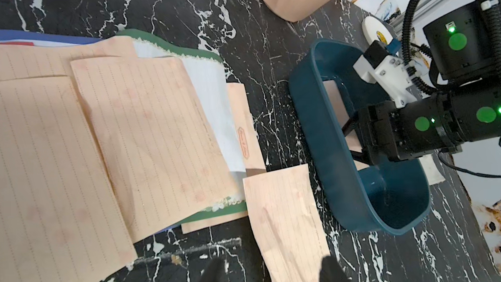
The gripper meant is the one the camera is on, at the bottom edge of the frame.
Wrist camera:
<question>How far must I translate sideways so my jaws align with the stationery paper @ (6, 232)? Report lengths in centimetres.</question>
<answer>15 cm left</answer>
<question>Quick check: fingertips to the stationery paper @ (6, 232), along the approach axis, how far? Report lengths in centimetres.</question>
<answer>5 cm</answer>
